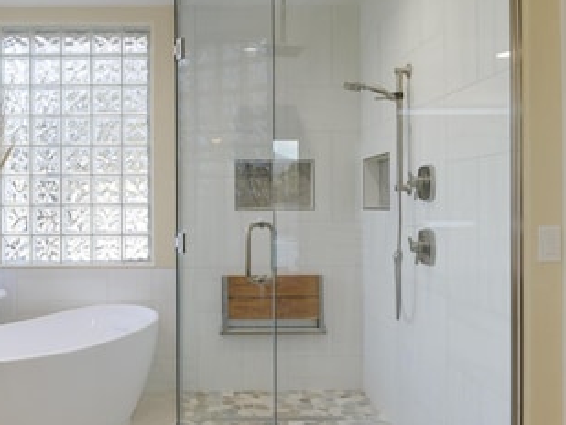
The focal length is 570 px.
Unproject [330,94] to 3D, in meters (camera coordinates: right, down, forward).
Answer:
(0.20, -0.52, 2.58)

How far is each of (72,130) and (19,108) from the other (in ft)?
1.25

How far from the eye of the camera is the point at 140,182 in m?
3.76

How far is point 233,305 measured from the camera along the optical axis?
262 centimetres

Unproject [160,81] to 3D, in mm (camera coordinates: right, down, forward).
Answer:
(-828, -876, 3725)

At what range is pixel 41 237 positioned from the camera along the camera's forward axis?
12.0ft

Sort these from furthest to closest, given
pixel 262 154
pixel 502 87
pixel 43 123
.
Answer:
pixel 43 123
pixel 262 154
pixel 502 87

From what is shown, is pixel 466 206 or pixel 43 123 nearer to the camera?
pixel 466 206

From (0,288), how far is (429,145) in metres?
2.73

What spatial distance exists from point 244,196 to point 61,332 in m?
1.58

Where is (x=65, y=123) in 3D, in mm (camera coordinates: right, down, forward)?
(-1470, -599, 3659)

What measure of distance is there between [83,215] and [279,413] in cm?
197

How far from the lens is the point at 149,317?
3.26 meters

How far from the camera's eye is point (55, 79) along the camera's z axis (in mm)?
3651

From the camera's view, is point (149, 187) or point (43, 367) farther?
point (149, 187)

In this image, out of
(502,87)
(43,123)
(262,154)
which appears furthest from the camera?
(43,123)

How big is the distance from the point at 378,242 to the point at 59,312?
2.10 metres

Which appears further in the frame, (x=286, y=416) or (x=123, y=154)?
(x=123, y=154)

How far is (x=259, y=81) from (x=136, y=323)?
5.32ft

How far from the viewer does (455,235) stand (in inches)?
98.8

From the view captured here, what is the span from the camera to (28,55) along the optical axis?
142 inches

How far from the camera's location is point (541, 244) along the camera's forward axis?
2147 millimetres

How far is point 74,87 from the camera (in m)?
3.66
